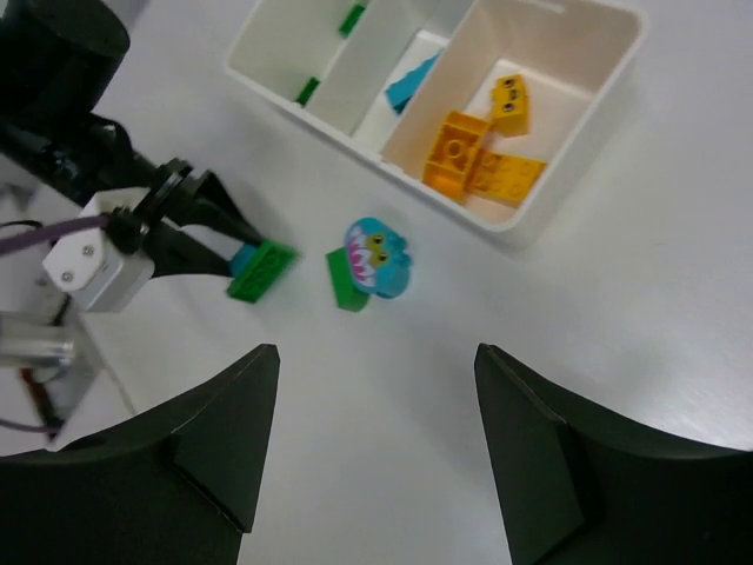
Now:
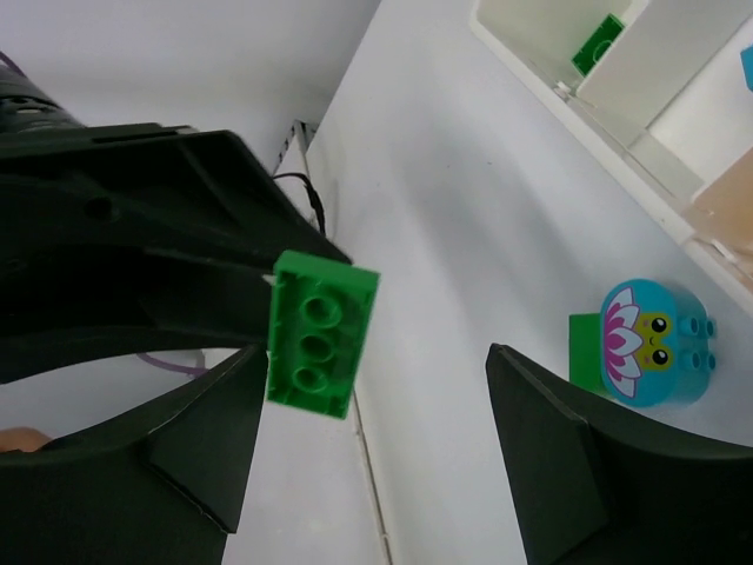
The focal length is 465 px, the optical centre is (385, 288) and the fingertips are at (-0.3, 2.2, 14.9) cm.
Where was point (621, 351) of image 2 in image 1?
[361, 262]
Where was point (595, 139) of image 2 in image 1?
[326, 124]
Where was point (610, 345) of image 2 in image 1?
[354, 262]
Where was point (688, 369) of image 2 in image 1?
[399, 260]
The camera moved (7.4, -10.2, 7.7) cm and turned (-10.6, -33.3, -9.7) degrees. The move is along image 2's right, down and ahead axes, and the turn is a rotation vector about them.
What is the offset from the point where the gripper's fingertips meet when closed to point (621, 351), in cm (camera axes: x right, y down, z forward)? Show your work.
Match in image 1: (361, 262)
Lens distortion: small
With the camera's turn undone = (361, 262) rotated by (10.6, 33.3, 9.7) degrees = (676, 182)
Disparity in y = 182 − 351 = -169 px
Pixels from centre = 182 − 288 = -106 px
Depth = (focal length × move down − pixels from centre × move ahead) ÷ disparity = (465 × (-10.2) − (-106) × 7.7) ÷ (-169) = (-4743 − (-816.2)) ÷ (-169) = -3926.8 ÷ (-169) = 23.2 cm
Right of the camera = (x − centre x) × depth ÷ focal length = (621 − 385) × 23.2 ÷ 465 = 11.8 cm
Down from the camera = (y − centre y) × depth ÷ focal length = (351 − 288) × 23.2 ÷ 465 = 3.1 cm
From the fingertips = (right, down, depth) − fingertips = (11.8, 3.1, 23.2) − (-0.3, 2.2, 14.9) = (12.1, 0.9, 8.3) cm
If I closed now, would that point be between the fingertips? no
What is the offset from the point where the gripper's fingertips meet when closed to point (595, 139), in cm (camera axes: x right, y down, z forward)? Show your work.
Match in image 1: (326, 124)
Lens distortion: small
With the camera's turn undone = (326, 124) rotated by (10.6, 33.3, 9.7) degrees = (667, 4)
Disparity in y = 4 − 139 = -135 px
Pixels from centre = 4 − 288 = -284 px
Depth = (focal length × move down − pixels from centre × move ahead) ÷ disparity = (465 × (-10.2) − (-284) × 7.7) ÷ (-135) = (-4743 − (-2186.8)) ÷ (-135) = -2556.2 ÷ (-135) = 18.9 cm
Right of the camera ≈ 8.7 cm
Down from the camera ≈ -6.1 cm
From the fingertips = (right, down, depth) − fingertips = (8.7, -6.1, 18.9) − (-0.3, 2.2, 14.9) = (9.0, -8.3, 4.0) cm
If I closed now, would that point be between the fingertips? no
